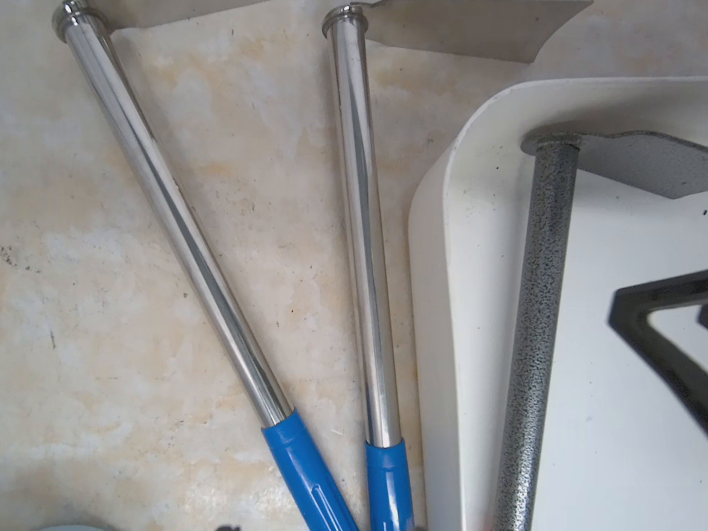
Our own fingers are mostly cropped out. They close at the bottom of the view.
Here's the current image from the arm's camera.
wrist-cam gripper alignment to the speckled rough-coated shaft seen at (x=556, y=160) = 138 mm right, 51 mm up
measured depth of the speckled rough-coated shaft seen at (x=556, y=160) = 222 mm
